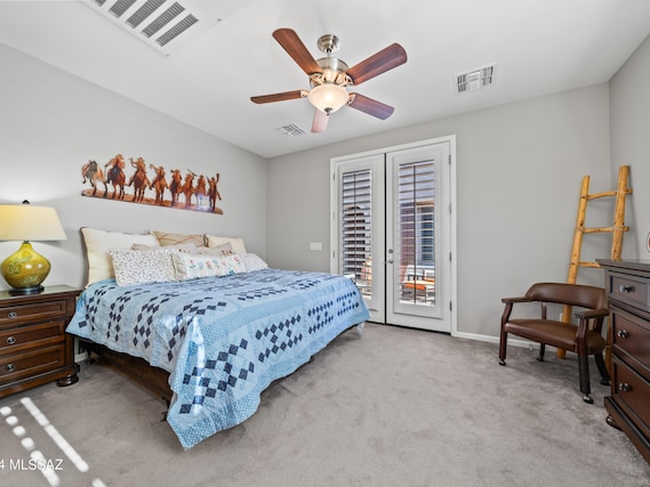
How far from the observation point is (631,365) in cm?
142

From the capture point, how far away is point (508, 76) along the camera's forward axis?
258 cm

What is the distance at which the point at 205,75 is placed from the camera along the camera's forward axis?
102 inches

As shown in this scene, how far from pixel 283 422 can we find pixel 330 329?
39.1 inches

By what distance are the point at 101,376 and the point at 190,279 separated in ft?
3.31

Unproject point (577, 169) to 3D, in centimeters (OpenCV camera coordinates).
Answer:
(255, -75, 272)

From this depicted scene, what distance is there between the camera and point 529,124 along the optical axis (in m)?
2.93

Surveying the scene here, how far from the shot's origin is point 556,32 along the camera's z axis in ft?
6.64

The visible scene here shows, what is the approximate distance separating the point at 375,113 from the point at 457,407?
240 centimetres

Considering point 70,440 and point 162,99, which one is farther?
point 162,99

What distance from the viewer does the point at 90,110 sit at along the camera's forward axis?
9.12 feet

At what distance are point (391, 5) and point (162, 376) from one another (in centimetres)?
283

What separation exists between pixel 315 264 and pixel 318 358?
194 centimetres

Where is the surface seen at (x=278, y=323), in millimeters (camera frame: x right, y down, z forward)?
(-330, 570, 1947)

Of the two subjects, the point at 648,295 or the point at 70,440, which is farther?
the point at 70,440

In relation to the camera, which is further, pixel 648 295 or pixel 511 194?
pixel 511 194

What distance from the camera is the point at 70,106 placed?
2651mm

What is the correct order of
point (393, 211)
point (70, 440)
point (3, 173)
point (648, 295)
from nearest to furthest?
point (648, 295), point (70, 440), point (3, 173), point (393, 211)

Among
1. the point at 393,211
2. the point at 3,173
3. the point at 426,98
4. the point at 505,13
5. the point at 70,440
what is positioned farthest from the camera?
the point at 393,211

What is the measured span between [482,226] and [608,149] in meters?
1.27

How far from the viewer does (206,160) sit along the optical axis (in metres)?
3.90

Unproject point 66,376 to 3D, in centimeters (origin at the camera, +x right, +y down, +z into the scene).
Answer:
(-200, 104, 216)

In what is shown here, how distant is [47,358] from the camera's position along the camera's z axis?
2.09 meters
